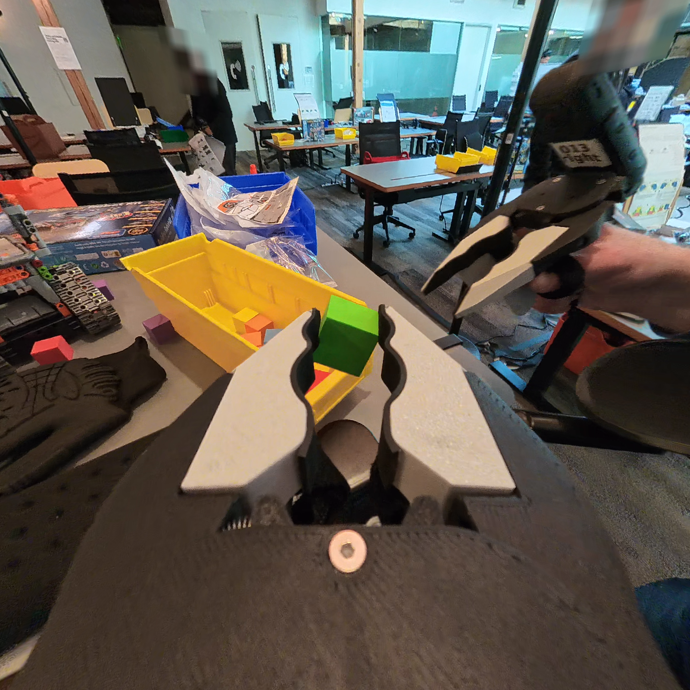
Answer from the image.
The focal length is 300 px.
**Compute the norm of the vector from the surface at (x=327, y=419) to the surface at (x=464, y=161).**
The distance is about 105.7 inches.

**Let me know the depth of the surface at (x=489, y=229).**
I'd estimate 10.9 inches.

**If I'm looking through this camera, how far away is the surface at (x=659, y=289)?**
The camera is 9.7 inches from the surface at (x=659, y=289).

